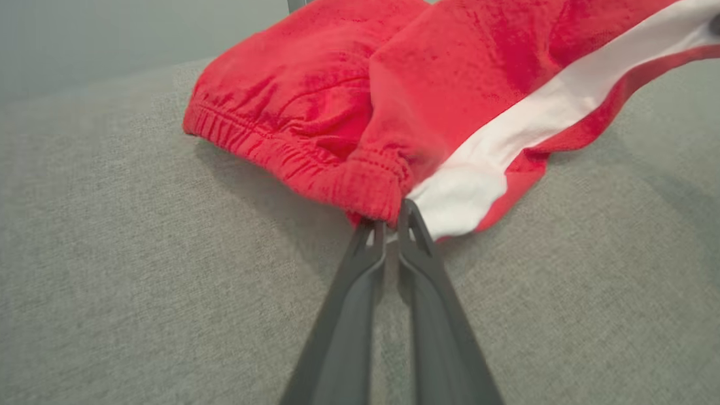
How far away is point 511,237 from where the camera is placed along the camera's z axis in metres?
0.180

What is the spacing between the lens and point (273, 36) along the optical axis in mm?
205

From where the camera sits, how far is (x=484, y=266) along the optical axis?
16.9 cm

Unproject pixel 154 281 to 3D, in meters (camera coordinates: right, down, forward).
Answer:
(-0.098, 0.038, 0.159)

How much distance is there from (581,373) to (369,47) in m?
0.210

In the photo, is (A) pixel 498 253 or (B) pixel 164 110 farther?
(B) pixel 164 110

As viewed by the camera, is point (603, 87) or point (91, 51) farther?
point (91, 51)

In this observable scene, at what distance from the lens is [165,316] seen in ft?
0.489

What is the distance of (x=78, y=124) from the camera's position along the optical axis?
0.232 m

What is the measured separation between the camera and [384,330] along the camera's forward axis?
0.141 metres

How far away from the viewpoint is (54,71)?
1.563 feet

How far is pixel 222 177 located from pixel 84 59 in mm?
481

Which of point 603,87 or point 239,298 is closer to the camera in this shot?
point 239,298

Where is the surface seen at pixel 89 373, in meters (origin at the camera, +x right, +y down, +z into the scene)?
(-0.111, 0.071, 0.135)

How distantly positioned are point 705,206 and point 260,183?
1.017 feet

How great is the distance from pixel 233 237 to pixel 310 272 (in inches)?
1.82

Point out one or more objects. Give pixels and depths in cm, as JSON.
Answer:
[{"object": "elastic waistband", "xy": [256, 146], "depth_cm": 15.3}]

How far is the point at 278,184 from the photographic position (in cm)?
19.5
